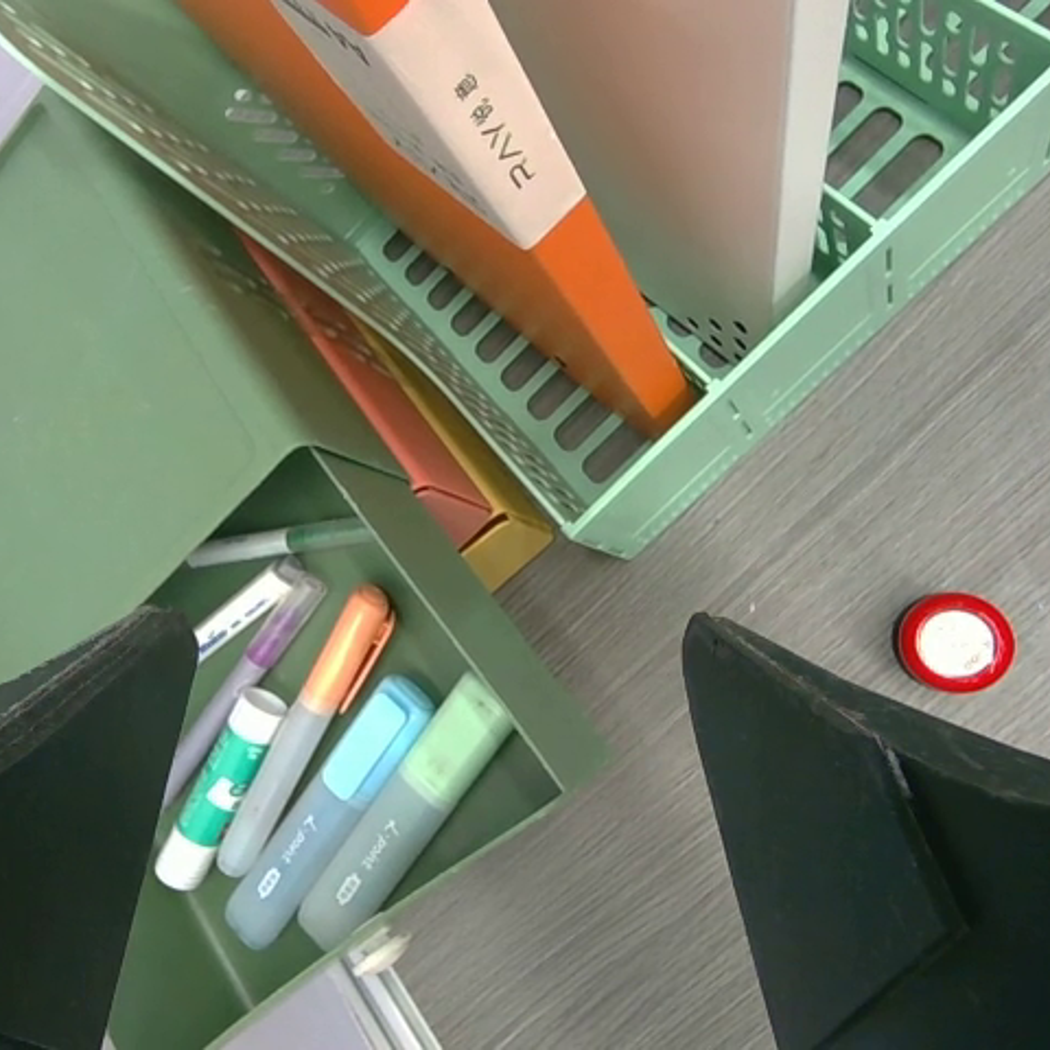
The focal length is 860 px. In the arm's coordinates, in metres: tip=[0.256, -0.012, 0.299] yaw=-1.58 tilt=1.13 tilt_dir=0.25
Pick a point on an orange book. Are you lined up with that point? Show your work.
Orange book: at (477, 134)
Where the gripper would land if it went straight down: (736, 665)
Offset right in the picture ≈ 0.003 m
Offset up in the picture ≈ 0.104 m
Picture right, in the arm's axes = (cos(yaw), sin(yaw)) = (cos(-1.58), sin(-1.58)) = (-0.009, -1.000)
Picture up, in the arm's axes = (-sin(yaw), cos(yaw)) = (1.000, -0.009)
Move = offset right · picture right + offset up · picture up = 0.003 · (-0.009, -1.000) + 0.104 · (1.000, -0.009) = (0.104, -0.004) m
New position = tip + move = (0.256, -0.012) + (0.104, -0.004) = (0.360, -0.016) m
Distance to move = √(0.104² + (-0.004)²) = 0.104 m
Lined up (within 0.02 m)? 0.104 ≥ 0.02, so no
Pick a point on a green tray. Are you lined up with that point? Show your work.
Green tray: at (40, 440)
Where the gripper would land if it went straight down: (736, 665)
Offset right in the picture ≈ -0.197 m
Offset up in the picture ≈ 0.079 m
Picture right, in the arm's axes = (cos(yaw), sin(yaw)) = (cos(-1.58), sin(-1.58)) = (-0.009, -1.000)
Picture up, in the arm's axes = (-sin(yaw), cos(yaw)) = (1.000, -0.009)
Move = offset right · picture right + offset up · picture up = -0.197 · (-0.009, -1.000) + 0.079 · (1.000, -0.009) = (0.081, 0.196) m
New position = tip + move = (0.256, -0.012) + (0.081, 0.196) = (0.337, 0.184) m
Distance to move = √(0.081² + 0.196²) = 0.212 m
Lined up (within 0.02 m)? 0.212 ≥ 0.02, so no
